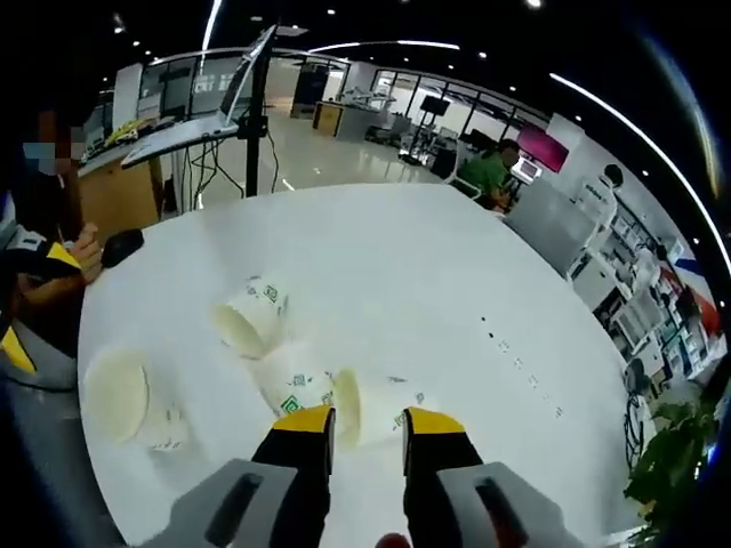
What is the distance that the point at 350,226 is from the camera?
46.1 centimetres

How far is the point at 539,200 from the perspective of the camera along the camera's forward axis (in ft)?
3.459

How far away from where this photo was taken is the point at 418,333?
322mm

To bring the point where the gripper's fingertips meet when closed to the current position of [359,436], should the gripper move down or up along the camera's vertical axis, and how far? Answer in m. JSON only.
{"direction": "down", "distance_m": 0.056}

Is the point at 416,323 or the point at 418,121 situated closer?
the point at 416,323

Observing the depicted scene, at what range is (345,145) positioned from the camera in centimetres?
365.2

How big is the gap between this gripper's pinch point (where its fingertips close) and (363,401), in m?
0.052

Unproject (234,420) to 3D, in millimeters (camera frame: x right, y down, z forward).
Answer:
(-129, 126, 182)

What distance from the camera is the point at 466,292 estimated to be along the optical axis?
42.1 centimetres

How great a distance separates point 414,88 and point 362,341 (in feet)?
18.979

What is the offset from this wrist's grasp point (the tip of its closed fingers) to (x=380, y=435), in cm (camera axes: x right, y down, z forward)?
(0.0, 6.2, 4.1)

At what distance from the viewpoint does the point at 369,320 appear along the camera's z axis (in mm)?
317

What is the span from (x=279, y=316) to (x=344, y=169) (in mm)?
2924

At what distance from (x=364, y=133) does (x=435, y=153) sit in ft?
4.759

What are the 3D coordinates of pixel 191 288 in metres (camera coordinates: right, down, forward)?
(-0.241, -0.004, 0.265)

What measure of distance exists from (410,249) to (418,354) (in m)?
0.234

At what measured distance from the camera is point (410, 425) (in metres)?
0.089

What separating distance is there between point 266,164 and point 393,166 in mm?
1926

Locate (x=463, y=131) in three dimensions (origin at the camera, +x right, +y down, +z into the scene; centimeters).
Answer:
(197.8, -328.9, 386.8)

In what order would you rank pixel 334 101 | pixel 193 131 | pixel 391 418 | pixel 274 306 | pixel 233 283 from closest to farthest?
1. pixel 391 418
2. pixel 274 306
3. pixel 233 283
4. pixel 193 131
5. pixel 334 101

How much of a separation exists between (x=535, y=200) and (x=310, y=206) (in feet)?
4.260

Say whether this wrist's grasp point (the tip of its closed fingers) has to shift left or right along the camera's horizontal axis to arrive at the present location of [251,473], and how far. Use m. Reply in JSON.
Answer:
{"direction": "left", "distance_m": 0.045}

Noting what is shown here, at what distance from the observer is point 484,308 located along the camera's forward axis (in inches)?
15.86

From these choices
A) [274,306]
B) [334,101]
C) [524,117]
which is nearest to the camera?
[274,306]

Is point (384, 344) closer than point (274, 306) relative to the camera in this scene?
No

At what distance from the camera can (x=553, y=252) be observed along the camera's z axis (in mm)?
1027

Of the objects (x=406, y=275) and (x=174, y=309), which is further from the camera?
(x=406, y=275)
